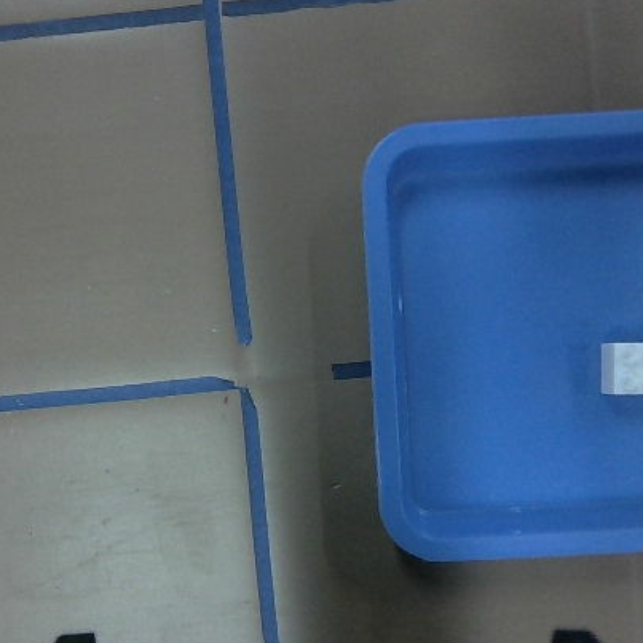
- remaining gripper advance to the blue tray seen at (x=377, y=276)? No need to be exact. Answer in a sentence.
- To be level with the blue tray seen at (x=377, y=276), the gripper must still advance 30 cm.
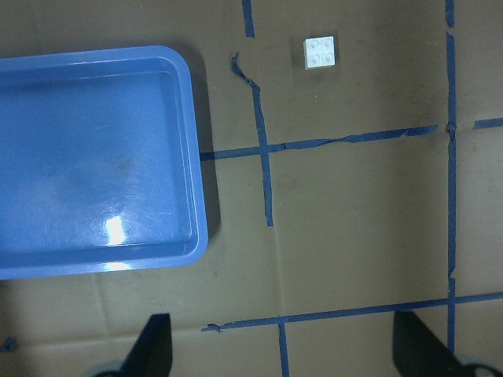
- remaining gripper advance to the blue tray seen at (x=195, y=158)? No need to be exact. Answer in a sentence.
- To be level with the blue tray seen at (x=195, y=158), the gripper must still advance 28 cm.
